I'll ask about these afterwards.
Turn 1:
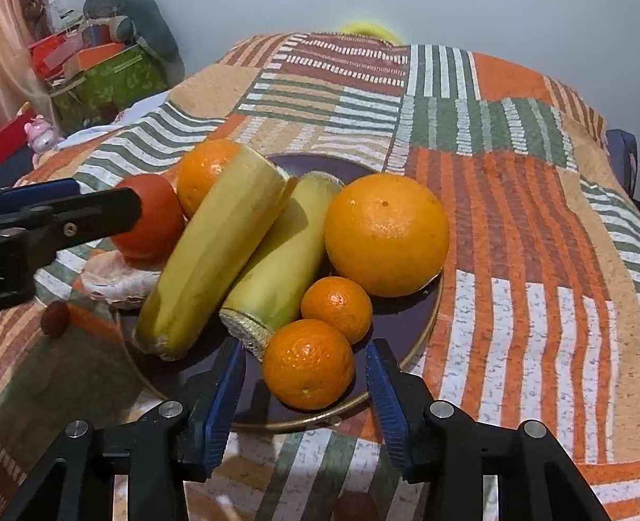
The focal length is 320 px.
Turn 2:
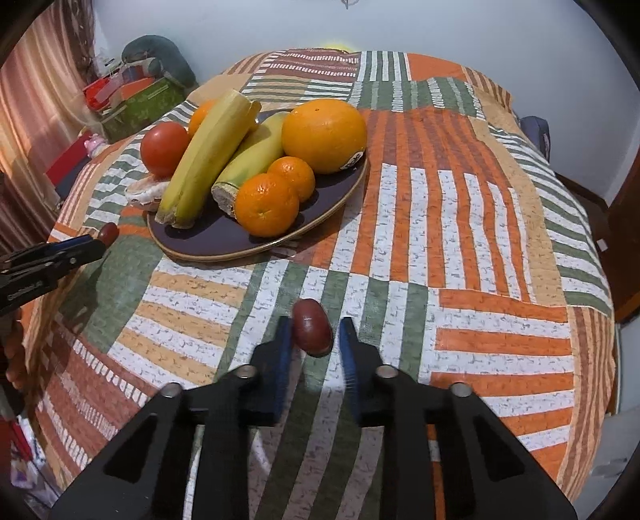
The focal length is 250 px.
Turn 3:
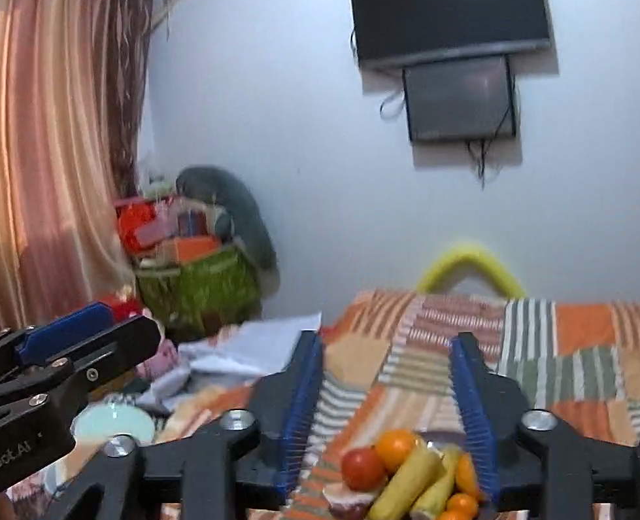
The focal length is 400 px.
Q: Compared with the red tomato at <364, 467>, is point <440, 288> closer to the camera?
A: no
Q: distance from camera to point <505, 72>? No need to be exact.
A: 116 centimeters
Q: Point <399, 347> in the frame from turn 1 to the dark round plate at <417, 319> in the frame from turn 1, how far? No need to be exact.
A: 2 centimeters
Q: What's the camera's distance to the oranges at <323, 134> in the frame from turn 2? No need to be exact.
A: 15 centimeters
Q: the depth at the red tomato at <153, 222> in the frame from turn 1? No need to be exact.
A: 15 centimeters
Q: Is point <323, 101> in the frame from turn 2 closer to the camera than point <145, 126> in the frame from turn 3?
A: yes
